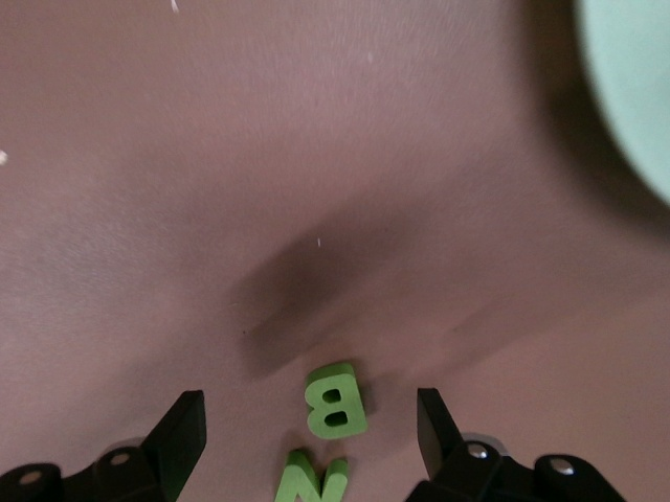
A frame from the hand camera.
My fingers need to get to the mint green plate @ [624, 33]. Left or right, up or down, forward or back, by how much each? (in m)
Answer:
0.104 m right, 0.134 m up, 0.019 m back
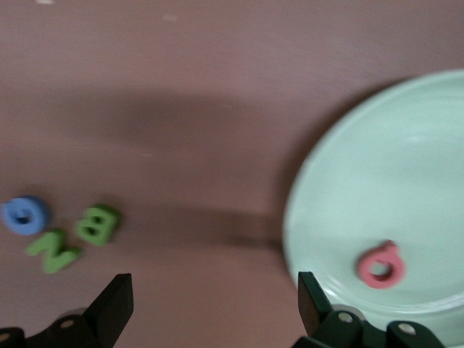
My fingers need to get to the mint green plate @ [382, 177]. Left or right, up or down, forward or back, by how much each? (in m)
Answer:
0.115 m right, 0.054 m up, 0.037 m forward
